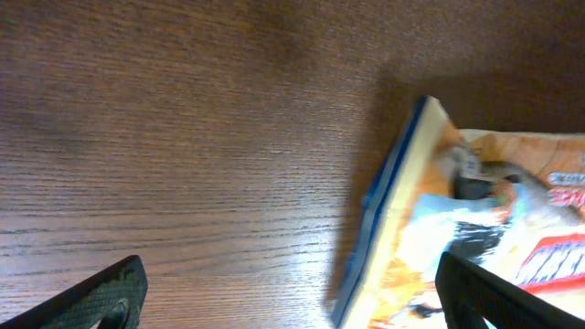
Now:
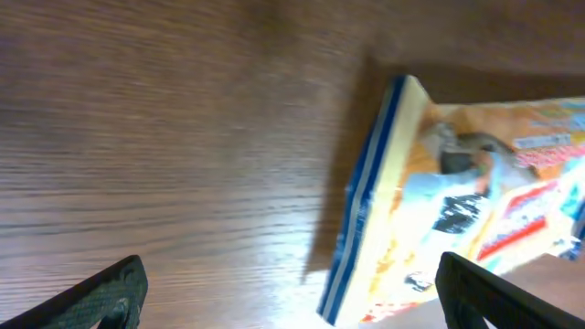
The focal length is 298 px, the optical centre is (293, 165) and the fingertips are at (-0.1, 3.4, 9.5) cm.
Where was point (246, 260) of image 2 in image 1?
[281, 278]
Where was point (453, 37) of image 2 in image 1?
[484, 57]
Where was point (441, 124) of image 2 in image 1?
[458, 148]
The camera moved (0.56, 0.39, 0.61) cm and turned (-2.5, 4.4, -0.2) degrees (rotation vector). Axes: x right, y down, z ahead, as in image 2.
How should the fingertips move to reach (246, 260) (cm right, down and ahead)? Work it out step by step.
In image 1: (281, 278)
Lens distortion: small, but the parallax is too slight for a reliable depth
Depth by eye ≈ 15.8 cm
Right of the camera = (x − centre x) × depth / focal length = (246 − 293) × 15.8 / 298 = -2.5 cm
Down from the camera = (y − centre y) × depth / focal length = (260 − 165) × 15.8 / 298 = 5.0 cm
Offset = (right, down, depth) − fingertips = (-2.5, 5.0, 15.8) − (-0.1, 3.4, 9.5) = (-2.4, 1.6, 6.3) cm
Between the fingers? no
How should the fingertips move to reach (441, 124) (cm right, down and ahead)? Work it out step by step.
In image 1: (458, 148)
Lens distortion: too large to triangulate
Depth by eye ≈ 13.5 cm
Right of the camera = (x − centre x) × depth / focal length = (441 − 293) × 13.5 / 298 = 6.7 cm
Down from the camera = (y − centre y) × depth / focal length = (124 − 165) × 13.5 / 298 = -1.9 cm
Offset = (right, down, depth) − fingertips = (6.7, -1.9, 13.5) − (-0.1, 3.4, 9.5) = (6.8, -5.3, 4.0) cm
Between the fingers? no
